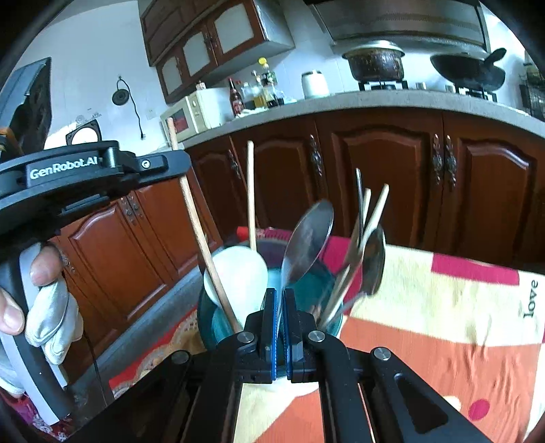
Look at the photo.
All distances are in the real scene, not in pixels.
[INFO] direct distance point [250, 72]–point [447, 242]: 1.470 m
[INFO] measured depth of point [212, 200]: 1.164 m
[INFO] point [447, 242] distance from viewpoint: 0.526 m
[INFO] point [237, 122] vs point [250, 72] farther: Point [250, 72]
[INFO] point [401, 143] depth estimate: 0.469 m
[INFO] farther target (point [225, 76], point [263, 414]): Point [225, 76]
[INFO] point [263, 414] distance from point [212, 200]: 1.134 m
